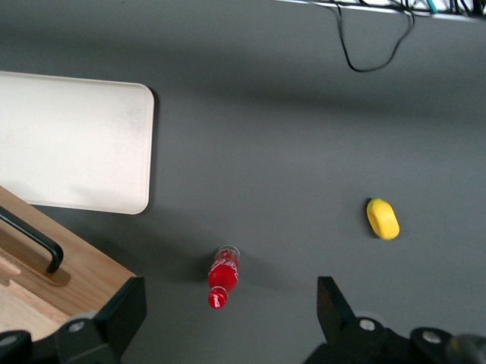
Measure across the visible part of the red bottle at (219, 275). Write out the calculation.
Physical span ≈ 5.1 cm
Edges: (208, 275), (237, 277)
Span in the image = √((237 - 208)² + (277 - 275)²) = 29 px
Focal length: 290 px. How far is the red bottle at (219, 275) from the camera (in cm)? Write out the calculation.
Distance from the camera = focal length · physical span / span in the image = 290 · 5.1 / 29 = 51.0 cm
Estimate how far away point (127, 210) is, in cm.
62.3
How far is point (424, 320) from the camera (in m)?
0.638
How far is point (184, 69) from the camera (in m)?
0.590
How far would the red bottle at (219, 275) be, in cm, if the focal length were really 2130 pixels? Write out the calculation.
Distance from the camera = focal length · physical span / span in the image = 2130 · 5.1 / 29 = 374.6 cm
